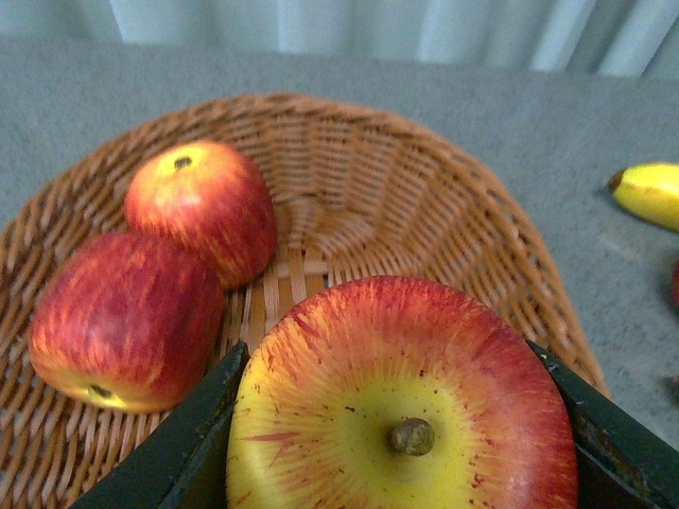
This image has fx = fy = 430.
Which of the spot at (368, 222) and the red apple located at (403, 403) is at the greater distance from the camera? The spot at (368, 222).
The spot at (96, 472) and the red apple located at (403, 403): distance? (in cm) Round it. 16 cm.
Compare the depth of the spot at (629, 385) and the spot at (319, 310). Which is farther? The spot at (629, 385).
how far away is the spot at (250, 361) from the camera in this shot
(in cm) Round it. 8 cm.
